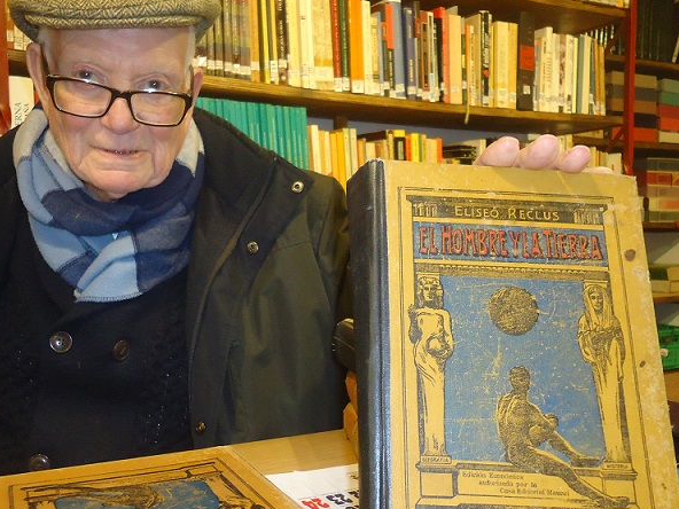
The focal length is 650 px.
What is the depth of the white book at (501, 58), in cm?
235.4
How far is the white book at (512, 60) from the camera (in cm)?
238.9
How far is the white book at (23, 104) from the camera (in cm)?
164.6
